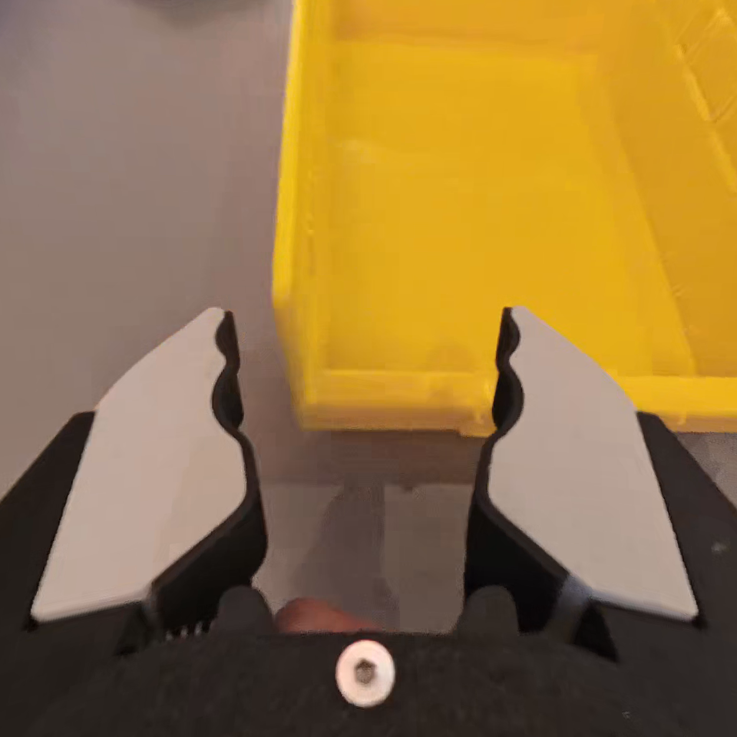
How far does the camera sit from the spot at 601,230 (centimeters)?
26.3 centimetres
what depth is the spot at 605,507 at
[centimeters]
7.1 centimetres
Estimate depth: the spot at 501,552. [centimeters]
7.1 centimetres
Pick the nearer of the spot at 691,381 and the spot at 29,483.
the spot at 29,483
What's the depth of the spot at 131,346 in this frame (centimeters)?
21.7 centimetres
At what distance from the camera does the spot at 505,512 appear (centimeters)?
7.1 centimetres
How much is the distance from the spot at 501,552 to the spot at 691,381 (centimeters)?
14.7 centimetres
